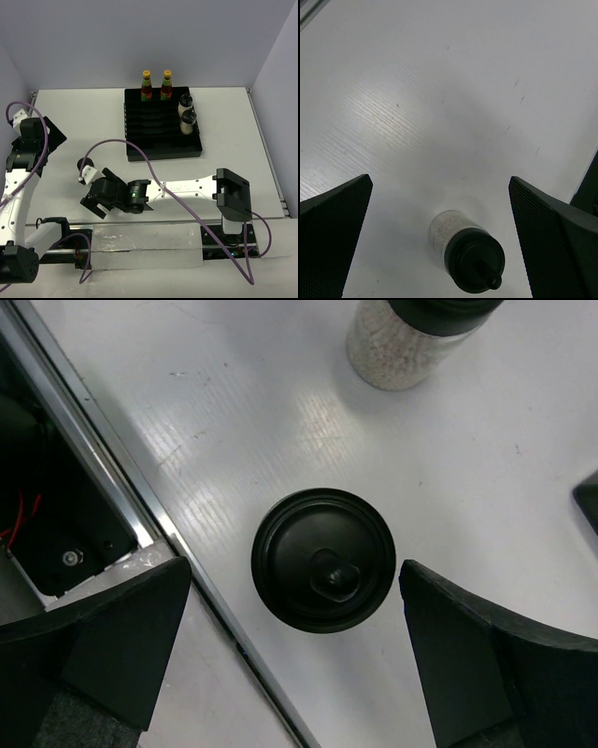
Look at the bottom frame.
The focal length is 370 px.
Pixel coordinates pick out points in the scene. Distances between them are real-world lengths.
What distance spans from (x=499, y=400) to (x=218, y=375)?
0.200 meters

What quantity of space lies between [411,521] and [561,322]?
0.180 metres

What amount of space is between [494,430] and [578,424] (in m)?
0.064

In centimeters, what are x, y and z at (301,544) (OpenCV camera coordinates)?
(-0.2, 0.9, 14.5)

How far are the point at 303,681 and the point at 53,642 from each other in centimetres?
21.9

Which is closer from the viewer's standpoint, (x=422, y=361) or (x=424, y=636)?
(x=424, y=636)

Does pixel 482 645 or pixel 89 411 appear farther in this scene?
pixel 89 411

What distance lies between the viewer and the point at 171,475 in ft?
0.831

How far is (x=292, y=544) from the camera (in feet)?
0.474

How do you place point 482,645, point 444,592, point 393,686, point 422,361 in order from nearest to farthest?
point 482,645 → point 444,592 → point 422,361 → point 393,686

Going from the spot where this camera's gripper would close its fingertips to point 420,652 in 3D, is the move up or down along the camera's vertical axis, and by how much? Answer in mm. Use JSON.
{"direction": "down", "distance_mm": 25}

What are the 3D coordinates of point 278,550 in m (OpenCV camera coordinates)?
(-0.011, 0.011, 0.145)

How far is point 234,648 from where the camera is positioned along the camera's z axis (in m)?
0.260

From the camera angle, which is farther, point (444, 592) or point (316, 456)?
point (316, 456)

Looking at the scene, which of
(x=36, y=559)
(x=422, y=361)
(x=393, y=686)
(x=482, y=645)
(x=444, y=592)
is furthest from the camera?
(x=393, y=686)

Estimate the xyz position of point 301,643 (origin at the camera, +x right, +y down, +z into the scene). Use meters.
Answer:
(-0.004, 0.087, 0.264)

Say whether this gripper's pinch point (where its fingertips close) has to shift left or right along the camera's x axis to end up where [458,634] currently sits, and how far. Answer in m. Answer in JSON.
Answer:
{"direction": "right", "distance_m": 0.043}

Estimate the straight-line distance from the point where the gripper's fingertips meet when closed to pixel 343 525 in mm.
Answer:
26

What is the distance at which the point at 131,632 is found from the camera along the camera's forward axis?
10.3cm

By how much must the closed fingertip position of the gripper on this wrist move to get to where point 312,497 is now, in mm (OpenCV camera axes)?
(8, -28, 1)

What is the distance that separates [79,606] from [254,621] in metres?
0.176

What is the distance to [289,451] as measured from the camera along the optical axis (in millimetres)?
257

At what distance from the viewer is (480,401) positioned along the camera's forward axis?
0.857ft

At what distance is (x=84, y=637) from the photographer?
0.082 metres

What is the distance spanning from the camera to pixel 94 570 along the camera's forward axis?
24.3 cm

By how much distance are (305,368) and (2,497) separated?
0.700 feet

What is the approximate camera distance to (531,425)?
10.40 inches
